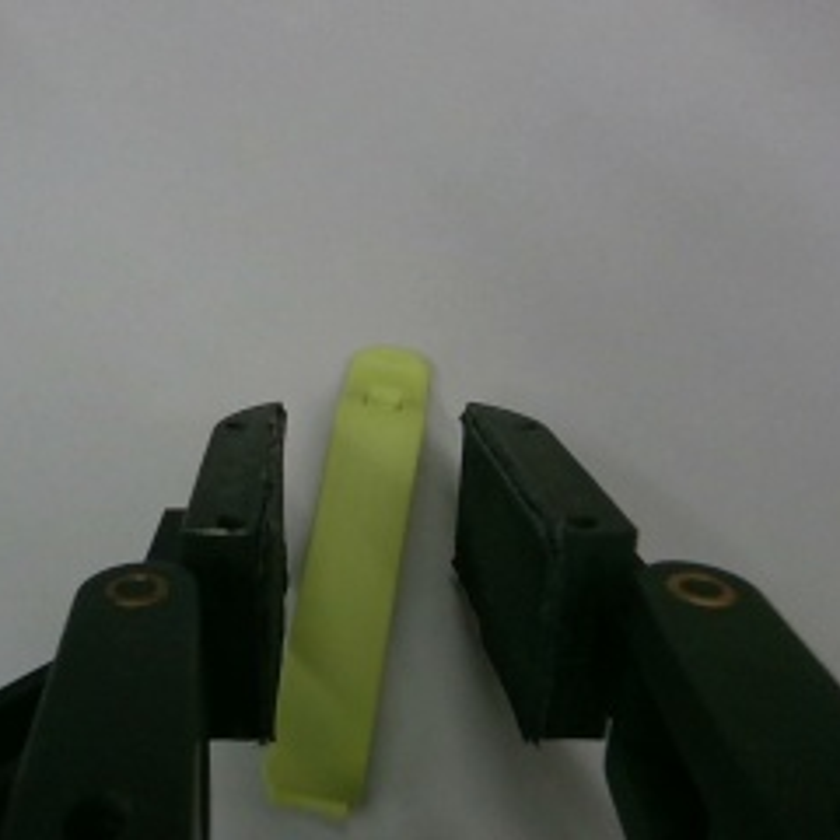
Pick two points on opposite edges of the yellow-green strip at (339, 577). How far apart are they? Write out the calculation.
Real size ≈ 1.3 cm
Opposite edges: (303, 572), (396, 587)
Apparent size = √((396 − 303)² + (587 − 572)²) = 94 px
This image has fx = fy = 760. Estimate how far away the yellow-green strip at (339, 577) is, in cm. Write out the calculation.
Distance = focal length × real size / apparent size = 760 × 1.3 / 94 = 10.5 cm
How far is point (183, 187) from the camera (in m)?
0.141
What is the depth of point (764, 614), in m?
0.064
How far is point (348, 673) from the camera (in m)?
0.101
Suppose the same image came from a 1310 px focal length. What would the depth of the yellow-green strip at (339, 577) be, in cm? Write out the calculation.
Distance = focal length × real size / apparent size = 1310 × 1.3 / 94 = 18.1 cm
